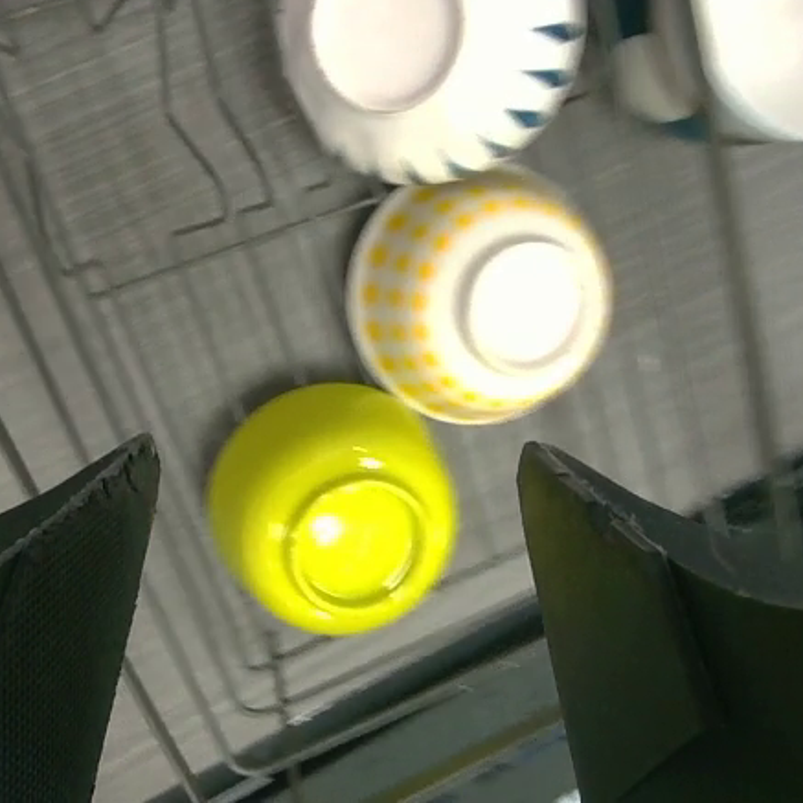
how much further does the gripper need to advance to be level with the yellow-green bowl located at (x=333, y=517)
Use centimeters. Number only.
5.3
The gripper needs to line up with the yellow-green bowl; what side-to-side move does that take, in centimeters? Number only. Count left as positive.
0.7
